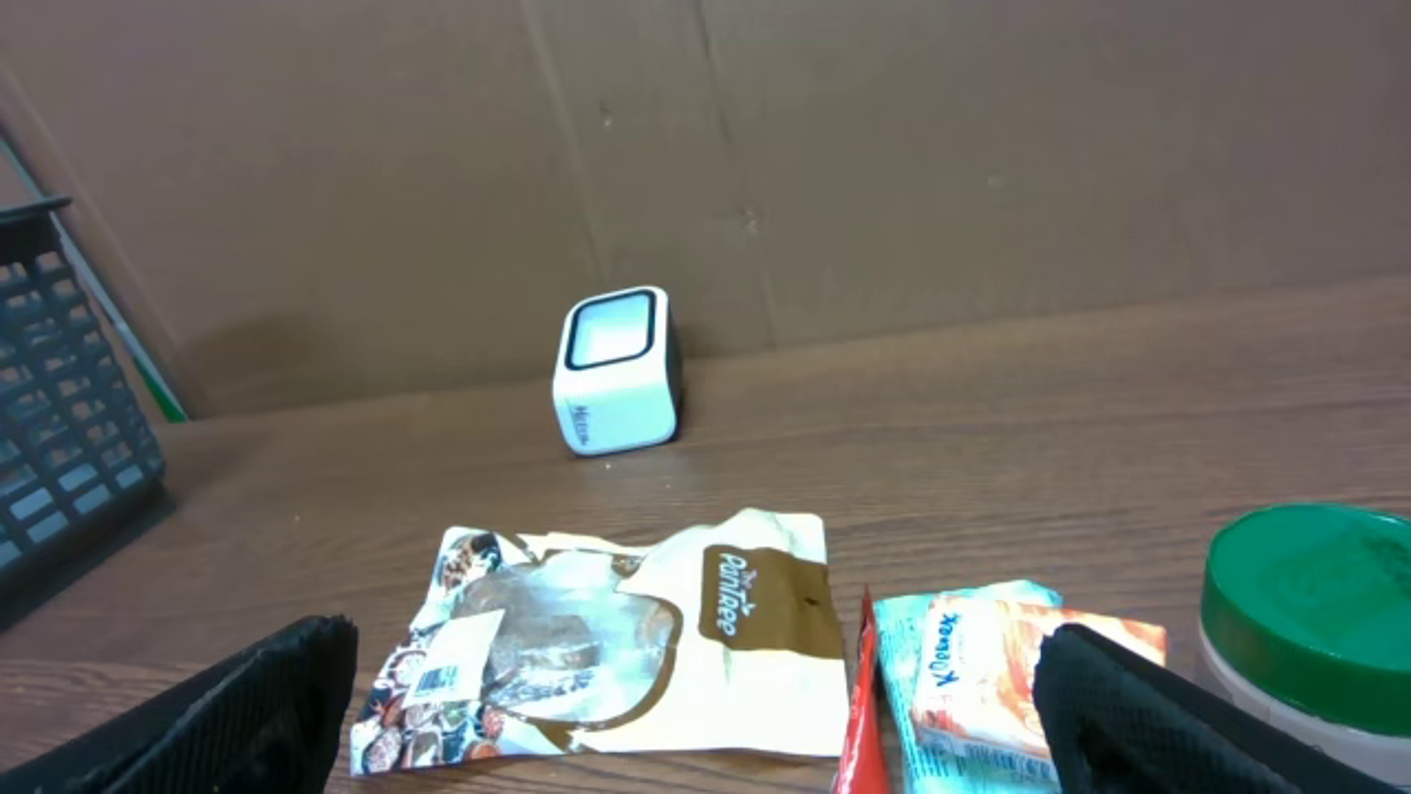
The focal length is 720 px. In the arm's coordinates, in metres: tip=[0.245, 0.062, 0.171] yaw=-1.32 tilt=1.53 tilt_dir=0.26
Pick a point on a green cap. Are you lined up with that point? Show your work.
Green cap: pixel (1306, 603)
Spot straight below the gripper: below the picture
Error right in the picture ≈ 0.145 m
Error up in the picture ≈ 0.079 m
Picture right, in the arm's axes = (cos(yaw), sin(yaw)) = (cos(-1.32), sin(-1.32)) = (0.248, -0.969)
Picture up, in the arm's axes = (-sin(yaw), cos(yaw)) = (0.969, 0.248)
Move = error right · picture right + error up · picture up = 0.145 · (0.248, -0.969) + 0.079 · (0.969, 0.248) = (0.113, -0.121) m
New position = tip + move = (0.245, 0.062) + (0.113, -0.121) = (0.358, -0.059) m
Distance to move = √(0.113² + (-0.121)²) = 0.166 m
Lined up (within 0.02 m)? 0.166 ≥ 0.02, so no
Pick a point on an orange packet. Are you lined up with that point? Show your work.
Orange packet: pixel (982, 636)
Spot straight below the gripper: below the picture
Error right in the picture ≈ 0.067 m
Error up in the picture ≈ 0.113 m
Picture right, in the arm's axes = (cos(yaw), sin(yaw)) = (cos(-1.32), sin(-1.32)) = (0.248, -0.969)
Picture up, in the arm's axes = (-sin(yaw), cos(yaw)) = (0.969, 0.248)
Move = error right · picture right + error up · picture up = 0.067 · (0.248, -0.969) + 0.113 · (0.969, 0.248) = (0.126, -0.037) m
New position = tip + move = (0.245, 0.062) + (0.126, -0.037) = (0.371, 0.025) m
Distance to move = √(0.126² + (-0.037)²) = 0.131 m
Lined up (within 0.02 m)? 0.131 ≥ 0.02, so no
